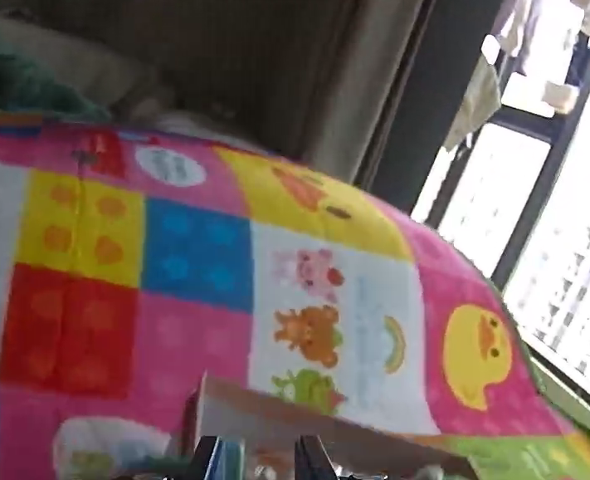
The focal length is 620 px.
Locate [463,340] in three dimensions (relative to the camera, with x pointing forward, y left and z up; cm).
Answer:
(64.7, -18.2, -10.6)

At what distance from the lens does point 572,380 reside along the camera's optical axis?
231.7 cm

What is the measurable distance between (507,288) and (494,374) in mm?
2375

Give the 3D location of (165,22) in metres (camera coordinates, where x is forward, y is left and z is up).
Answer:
(1.244, 0.267, 0.465)

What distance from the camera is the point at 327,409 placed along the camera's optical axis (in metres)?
0.521

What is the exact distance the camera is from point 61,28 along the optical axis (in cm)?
108.8

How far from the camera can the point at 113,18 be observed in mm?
1159

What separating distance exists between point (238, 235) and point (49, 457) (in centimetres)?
27.2

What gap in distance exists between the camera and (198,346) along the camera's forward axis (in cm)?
47.3

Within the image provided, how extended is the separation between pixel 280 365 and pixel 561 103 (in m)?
2.590

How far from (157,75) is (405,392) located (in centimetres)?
78.5

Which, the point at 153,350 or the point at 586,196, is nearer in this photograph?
the point at 153,350

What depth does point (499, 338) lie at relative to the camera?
68.5 centimetres

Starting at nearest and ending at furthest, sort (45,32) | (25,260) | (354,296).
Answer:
(25,260) → (354,296) → (45,32)

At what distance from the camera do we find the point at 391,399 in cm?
56.2

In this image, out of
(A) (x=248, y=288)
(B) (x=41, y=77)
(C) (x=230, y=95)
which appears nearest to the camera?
(A) (x=248, y=288)

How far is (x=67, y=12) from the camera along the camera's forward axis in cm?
108.7

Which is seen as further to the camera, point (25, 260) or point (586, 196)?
point (586, 196)

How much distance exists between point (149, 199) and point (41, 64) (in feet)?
2.054

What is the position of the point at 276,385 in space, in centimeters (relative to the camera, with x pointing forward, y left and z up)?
(50.2, 1.5, -11.9)

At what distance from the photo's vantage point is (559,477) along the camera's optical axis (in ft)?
1.833

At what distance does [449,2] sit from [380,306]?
0.758 meters

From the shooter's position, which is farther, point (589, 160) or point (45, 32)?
point (589, 160)
